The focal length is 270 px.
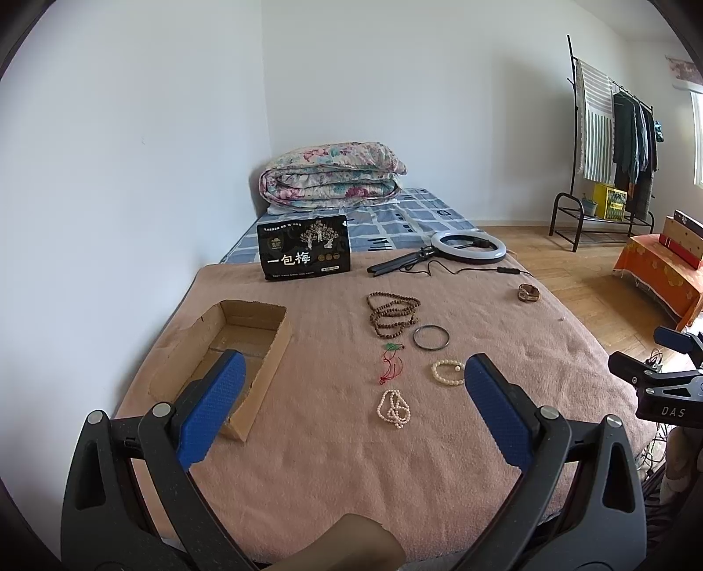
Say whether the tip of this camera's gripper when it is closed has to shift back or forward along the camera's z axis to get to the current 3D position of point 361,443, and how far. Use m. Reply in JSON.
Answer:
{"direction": "forward", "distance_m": 0.181}

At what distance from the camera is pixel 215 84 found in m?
0.76

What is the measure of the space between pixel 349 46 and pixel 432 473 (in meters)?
2.04

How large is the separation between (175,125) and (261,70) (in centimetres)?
112.4

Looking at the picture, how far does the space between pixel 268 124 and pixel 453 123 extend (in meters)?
1.25

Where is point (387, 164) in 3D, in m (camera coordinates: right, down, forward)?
(0.168, -0.548, 1.231)

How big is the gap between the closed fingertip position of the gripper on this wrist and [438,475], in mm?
267

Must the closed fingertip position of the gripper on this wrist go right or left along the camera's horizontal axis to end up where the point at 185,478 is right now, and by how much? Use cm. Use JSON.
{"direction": "left", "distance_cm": 4.0}

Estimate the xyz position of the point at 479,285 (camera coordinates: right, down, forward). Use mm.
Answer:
(318, 19, 628)

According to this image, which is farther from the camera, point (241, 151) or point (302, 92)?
point (302, 92)

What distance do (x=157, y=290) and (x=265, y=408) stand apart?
0.42 metres

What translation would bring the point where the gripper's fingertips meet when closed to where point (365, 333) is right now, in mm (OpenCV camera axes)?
(25, 72, 378)

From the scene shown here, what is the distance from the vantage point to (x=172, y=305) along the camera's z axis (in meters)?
0.60

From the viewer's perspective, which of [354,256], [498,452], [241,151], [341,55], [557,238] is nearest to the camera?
[498,452]

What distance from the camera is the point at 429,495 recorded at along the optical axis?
23.5 centimetres

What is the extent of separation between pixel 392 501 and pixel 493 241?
0.82 m

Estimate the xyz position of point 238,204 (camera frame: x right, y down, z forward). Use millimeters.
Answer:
(-504, -322, 1101)

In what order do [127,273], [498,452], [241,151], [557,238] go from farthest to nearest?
1. [557,238]
2. [241,151]
3. [127,273]
4. [498,452]

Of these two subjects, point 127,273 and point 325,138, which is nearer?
point 127,273

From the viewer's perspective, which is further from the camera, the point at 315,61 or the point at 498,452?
the point at 315,61

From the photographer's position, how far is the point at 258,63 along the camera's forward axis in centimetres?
121.2

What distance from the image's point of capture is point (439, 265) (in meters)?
0.73

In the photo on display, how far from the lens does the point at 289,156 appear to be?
48.55 inches

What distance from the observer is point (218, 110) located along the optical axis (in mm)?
827

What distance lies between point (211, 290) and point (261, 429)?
0.46 m

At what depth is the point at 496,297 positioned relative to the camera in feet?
1.89

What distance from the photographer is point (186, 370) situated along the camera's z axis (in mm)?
401
